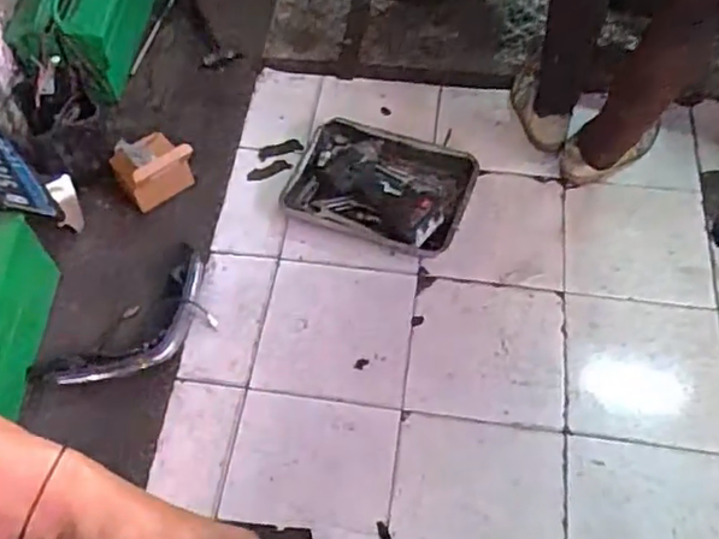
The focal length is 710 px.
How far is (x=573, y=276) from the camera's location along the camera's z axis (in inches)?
57.90

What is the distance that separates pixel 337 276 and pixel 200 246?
12.12 inches

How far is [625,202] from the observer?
155.3 cm

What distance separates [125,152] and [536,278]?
35.76 inches

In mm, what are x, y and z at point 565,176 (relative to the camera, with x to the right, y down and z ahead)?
(457, -208, 1597)

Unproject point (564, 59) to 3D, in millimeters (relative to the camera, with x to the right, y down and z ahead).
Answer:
(472, -485, 1652)

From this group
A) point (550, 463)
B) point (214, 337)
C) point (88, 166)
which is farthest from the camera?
point (88, 166)

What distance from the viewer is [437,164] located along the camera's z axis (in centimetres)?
157.3

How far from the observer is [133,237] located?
156.9cm

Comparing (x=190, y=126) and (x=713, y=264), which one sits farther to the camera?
(x=190, y=126)

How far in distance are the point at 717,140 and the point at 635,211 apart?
0.270 m

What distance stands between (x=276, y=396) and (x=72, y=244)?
23.24 inches

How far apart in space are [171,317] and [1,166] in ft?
1.493

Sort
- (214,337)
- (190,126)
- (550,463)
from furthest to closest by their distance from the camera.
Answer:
(190,126)
(214,337)
(550,463)

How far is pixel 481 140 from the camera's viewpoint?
1.677m

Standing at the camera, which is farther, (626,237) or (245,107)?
(245,107)

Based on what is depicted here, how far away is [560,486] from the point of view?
4.090ft

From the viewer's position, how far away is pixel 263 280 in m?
1.486

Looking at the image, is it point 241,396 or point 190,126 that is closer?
point 241,396

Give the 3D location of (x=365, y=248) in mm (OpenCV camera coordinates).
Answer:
(12, -45, 1506)

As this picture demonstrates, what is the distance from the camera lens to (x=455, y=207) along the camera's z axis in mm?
1525

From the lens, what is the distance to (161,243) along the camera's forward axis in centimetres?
154.7

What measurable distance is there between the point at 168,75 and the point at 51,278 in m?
0.718
